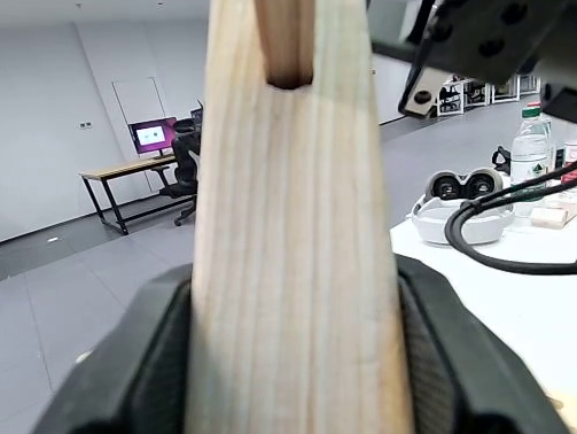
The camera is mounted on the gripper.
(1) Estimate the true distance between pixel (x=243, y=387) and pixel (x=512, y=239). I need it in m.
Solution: The distance from pixel (x=243, y=387) to pixel (x=512, y=239) is 0.775 metres.
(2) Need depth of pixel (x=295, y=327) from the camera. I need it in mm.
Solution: The estimated depth of pixel (x=295, y=327) from the camera is 68 millimetres.
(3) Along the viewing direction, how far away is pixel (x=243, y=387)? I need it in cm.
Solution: From the lens, pixel (x=243, y=387) is about 6.3 centimetres away.
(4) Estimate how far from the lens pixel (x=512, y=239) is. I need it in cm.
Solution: From the lens, pixel (x=512, y=239) is about 69.9 centimetres away.
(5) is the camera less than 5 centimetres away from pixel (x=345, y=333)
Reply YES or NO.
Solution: NO
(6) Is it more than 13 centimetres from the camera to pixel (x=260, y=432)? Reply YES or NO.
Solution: NO
